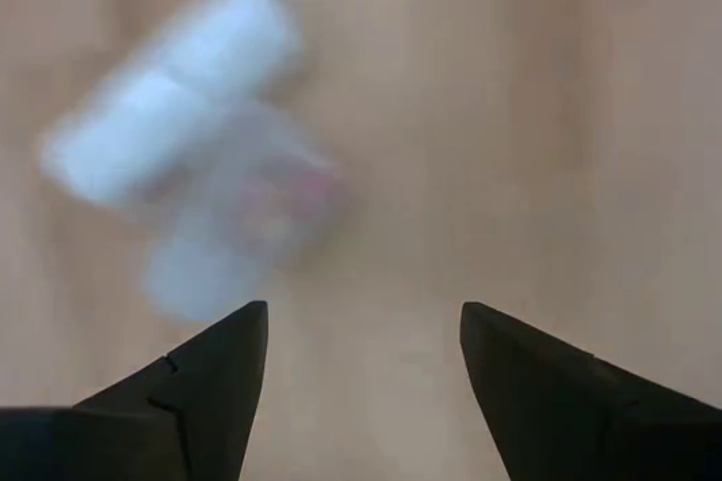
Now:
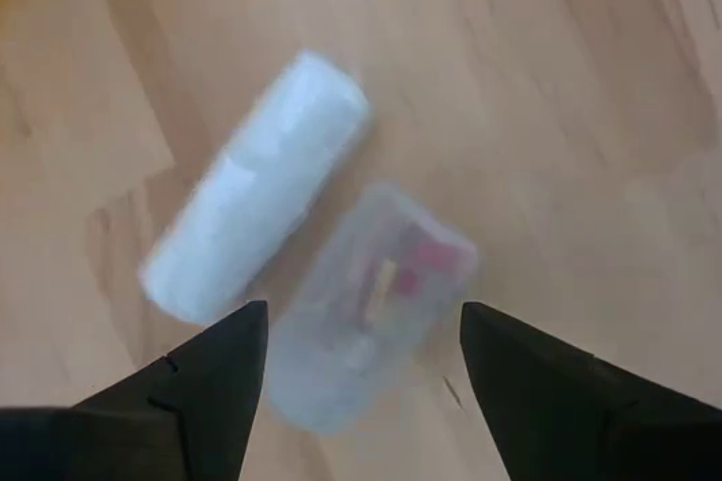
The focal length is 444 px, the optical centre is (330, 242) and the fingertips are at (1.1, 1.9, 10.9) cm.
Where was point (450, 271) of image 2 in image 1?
[325, 199]
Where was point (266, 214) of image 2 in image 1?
[182, 121]
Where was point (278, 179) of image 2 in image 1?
[194, 93]
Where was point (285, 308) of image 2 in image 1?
[179, 205]
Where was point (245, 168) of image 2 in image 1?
[165, 76]
